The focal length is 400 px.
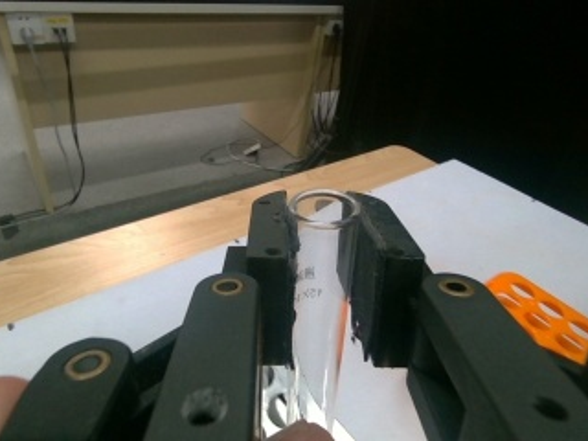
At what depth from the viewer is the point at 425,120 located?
1382mm

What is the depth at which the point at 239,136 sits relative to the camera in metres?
2.172

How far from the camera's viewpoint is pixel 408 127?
1.447 meters

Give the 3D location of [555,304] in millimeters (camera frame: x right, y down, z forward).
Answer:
(200, 64, 313)

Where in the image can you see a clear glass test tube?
(315,311)

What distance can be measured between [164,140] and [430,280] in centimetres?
212.7

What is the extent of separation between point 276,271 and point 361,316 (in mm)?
24

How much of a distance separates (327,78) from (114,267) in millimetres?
1660

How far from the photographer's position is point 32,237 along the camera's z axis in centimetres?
133.1

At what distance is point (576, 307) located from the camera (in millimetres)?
385

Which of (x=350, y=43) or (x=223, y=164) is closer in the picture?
(x=350, y=43)

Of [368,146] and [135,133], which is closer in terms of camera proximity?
[368,146]

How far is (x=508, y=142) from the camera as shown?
3.827 feet

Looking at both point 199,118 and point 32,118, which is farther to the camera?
point 199,118

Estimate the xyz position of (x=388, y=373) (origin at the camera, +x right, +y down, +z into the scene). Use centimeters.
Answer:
(7.0, 11.4, 29.8)

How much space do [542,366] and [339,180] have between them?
51.3cm

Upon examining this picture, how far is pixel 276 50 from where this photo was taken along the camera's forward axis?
1.662m

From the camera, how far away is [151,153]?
191.7 cm
